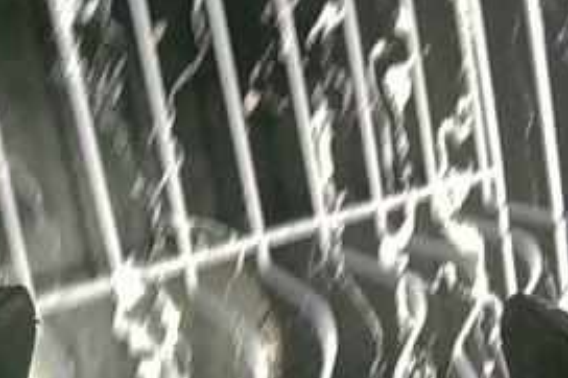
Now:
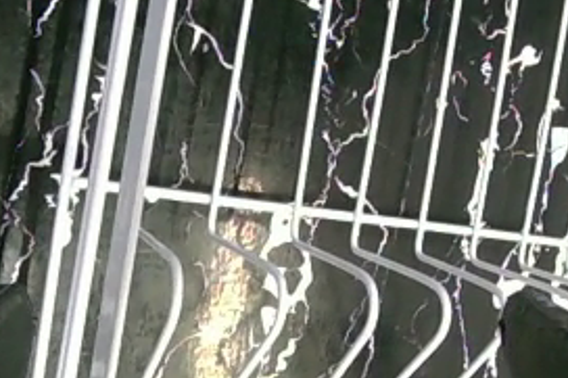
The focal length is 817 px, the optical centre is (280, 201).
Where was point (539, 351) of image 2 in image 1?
on the gripper
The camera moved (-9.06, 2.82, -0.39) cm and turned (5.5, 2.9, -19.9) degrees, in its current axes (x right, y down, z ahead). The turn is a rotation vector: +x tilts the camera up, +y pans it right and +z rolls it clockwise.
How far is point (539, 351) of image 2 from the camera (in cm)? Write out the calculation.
Match in image 1: it moves with the camera, so can't triangulate
Depth by eye ≈ 13.0 cm
